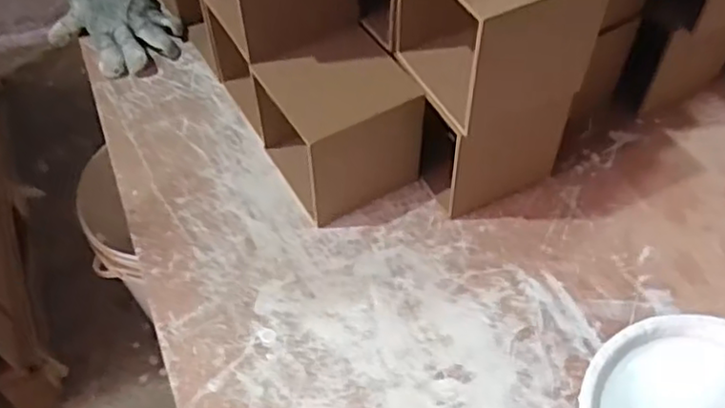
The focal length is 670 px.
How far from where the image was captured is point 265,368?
0.516m

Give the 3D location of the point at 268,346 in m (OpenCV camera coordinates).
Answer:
(-0.074, 0.112, 0.527)

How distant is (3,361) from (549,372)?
919 mm

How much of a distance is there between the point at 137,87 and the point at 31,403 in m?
0.728

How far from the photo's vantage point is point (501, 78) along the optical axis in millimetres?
478

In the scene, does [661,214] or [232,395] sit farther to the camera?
[661,214]

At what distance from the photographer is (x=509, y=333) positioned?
1.754 feet

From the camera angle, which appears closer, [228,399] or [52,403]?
[228,399]

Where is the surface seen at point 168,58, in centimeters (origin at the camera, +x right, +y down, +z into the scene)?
(-21.7, -16.3, 74.5)

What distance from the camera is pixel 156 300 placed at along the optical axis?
557 mm

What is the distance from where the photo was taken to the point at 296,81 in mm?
564

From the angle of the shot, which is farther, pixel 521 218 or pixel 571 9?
pixel 521 218

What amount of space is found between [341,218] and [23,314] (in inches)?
32.92

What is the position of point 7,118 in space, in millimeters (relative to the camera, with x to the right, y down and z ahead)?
(-938, -225, 1749)

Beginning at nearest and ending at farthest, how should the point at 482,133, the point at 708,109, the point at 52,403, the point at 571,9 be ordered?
the point at 571,9 → the point at 482,133 → the point at 708,109 → the point at 52,403

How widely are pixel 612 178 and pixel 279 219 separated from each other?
0.312 meters

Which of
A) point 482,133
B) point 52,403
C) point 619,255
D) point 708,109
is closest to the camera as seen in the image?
point 482,133

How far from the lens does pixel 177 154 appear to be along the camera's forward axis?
2.160ft

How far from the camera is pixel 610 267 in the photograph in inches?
22.74

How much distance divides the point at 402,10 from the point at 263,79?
128 mm

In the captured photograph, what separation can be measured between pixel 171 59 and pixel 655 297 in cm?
54.5

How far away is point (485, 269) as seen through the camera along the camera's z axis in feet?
1.880

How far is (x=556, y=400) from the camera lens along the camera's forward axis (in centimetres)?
50.4
